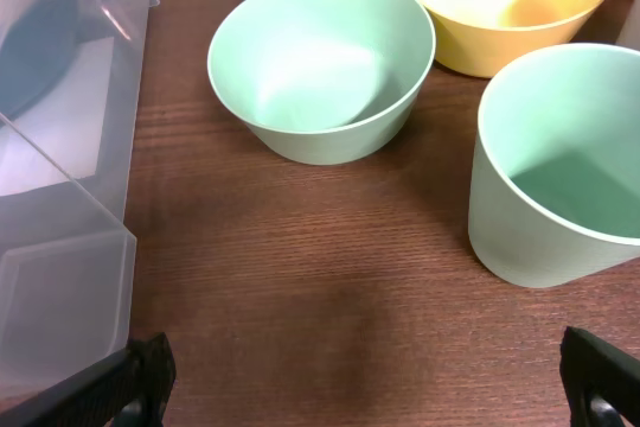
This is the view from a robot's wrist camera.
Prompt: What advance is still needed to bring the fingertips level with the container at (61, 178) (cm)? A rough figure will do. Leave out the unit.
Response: 9

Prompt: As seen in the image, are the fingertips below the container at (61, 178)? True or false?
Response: true

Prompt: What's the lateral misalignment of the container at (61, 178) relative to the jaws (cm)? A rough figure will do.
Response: 13 to the left

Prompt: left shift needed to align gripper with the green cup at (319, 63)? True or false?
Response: true

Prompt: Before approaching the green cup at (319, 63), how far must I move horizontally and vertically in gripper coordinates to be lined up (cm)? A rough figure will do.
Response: 3 to the left, 6 up

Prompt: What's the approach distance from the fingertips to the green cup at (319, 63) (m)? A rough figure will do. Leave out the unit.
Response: 0.20

